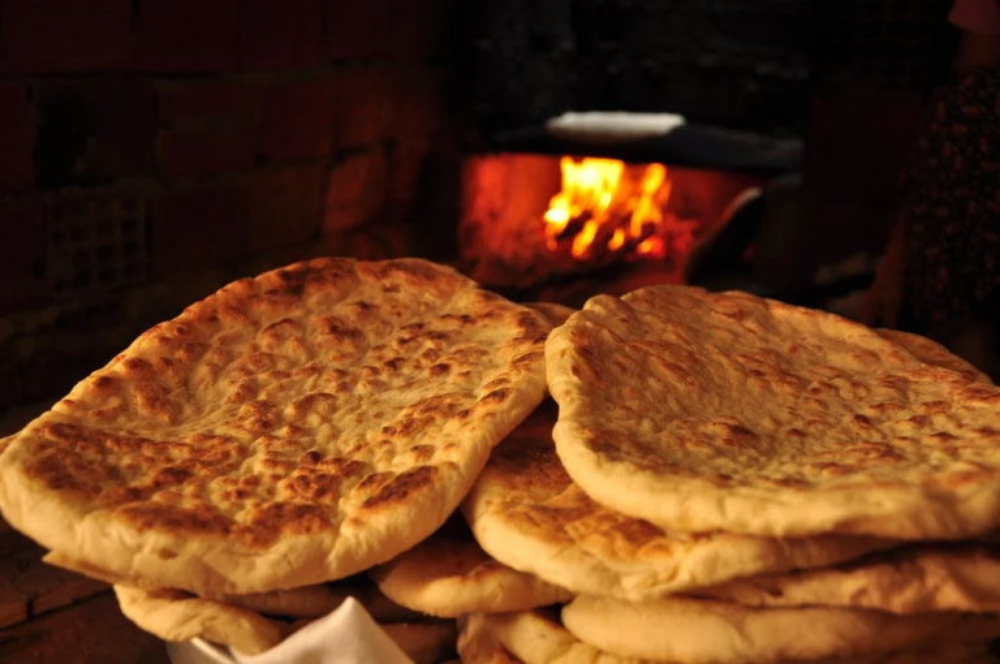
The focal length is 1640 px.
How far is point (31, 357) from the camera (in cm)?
136.3
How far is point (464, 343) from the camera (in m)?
1.020
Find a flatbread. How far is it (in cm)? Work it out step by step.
Location: (608, 538)
Opposite edges: (468, 499), (893, 542)
Span in the image = √((893 - 468)² + (542 - 499)²) = 427 px
Real span ≈ 24.0 cm
Depth = focal length · real span / span in the image = 1640 · 24.0 / 427 = 92.2 cm
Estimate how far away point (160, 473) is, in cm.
95.3
